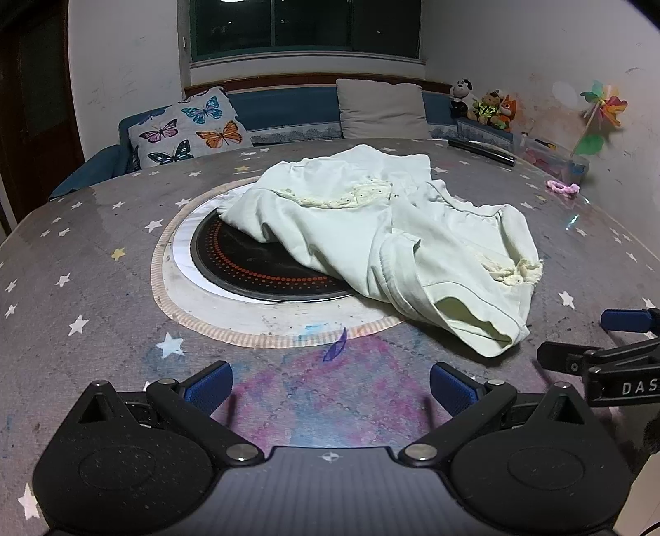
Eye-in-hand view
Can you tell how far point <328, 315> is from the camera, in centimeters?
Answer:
21.4 cm
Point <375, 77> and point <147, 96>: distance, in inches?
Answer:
67.5 in
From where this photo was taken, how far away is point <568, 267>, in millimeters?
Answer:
266 mm
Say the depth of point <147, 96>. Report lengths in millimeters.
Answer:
1375 mm
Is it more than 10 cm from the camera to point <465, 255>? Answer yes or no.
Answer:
yes
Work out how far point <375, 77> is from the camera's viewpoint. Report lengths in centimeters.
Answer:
202.9 cm
